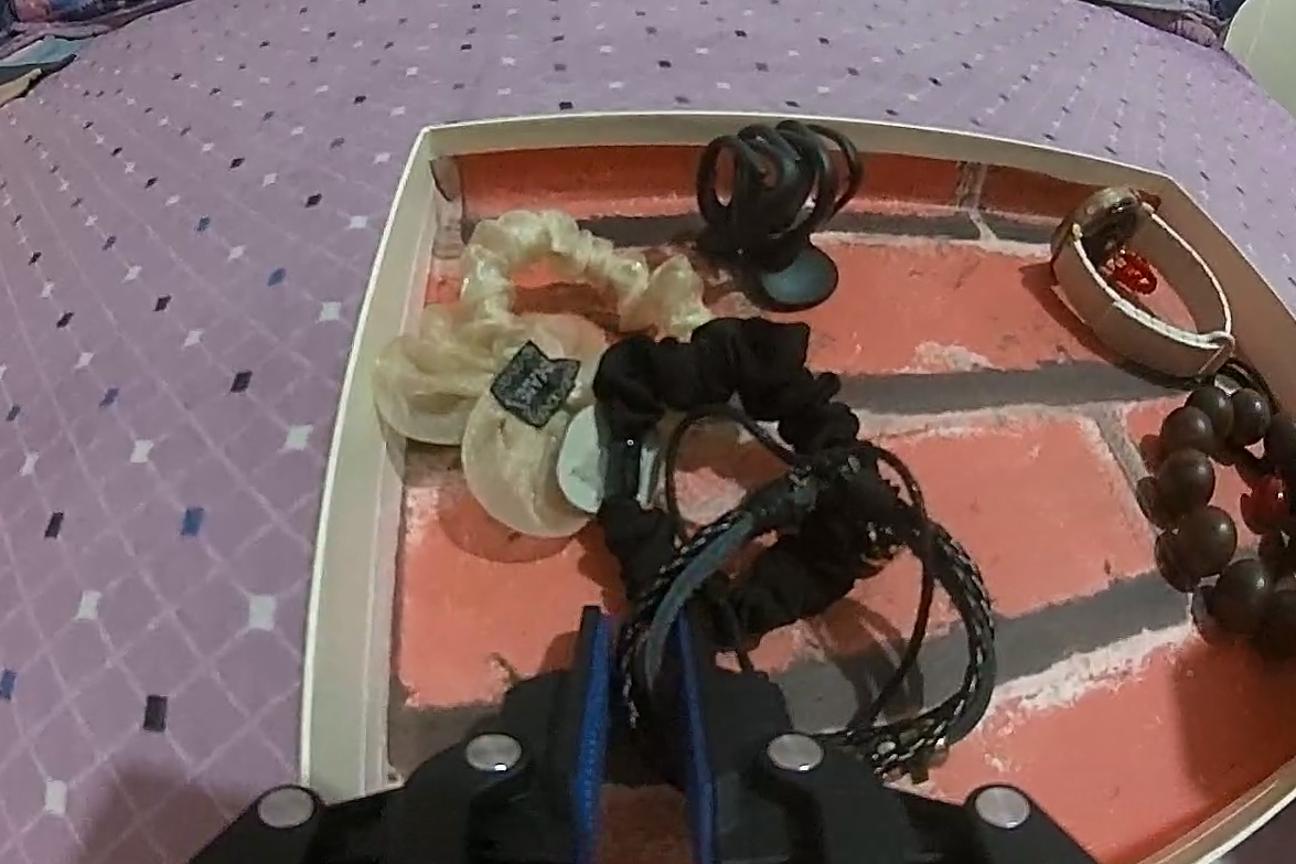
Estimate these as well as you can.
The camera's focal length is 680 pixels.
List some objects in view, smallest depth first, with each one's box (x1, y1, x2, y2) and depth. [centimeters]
- black coiled hair tie: [595, 319, 996, 776]; 13.5 cm
- black scrunchie: [593, 319, 868, 638]; 14.3 cm
- cream scrunchie: [373, 211, 710, 537]; 14.4 cm
- black coiled hair tie: [696, 120, 864, 310]; 17.9 cm
- white wristwatch: [1052, 189, 1234, 380]; 19.6 cm

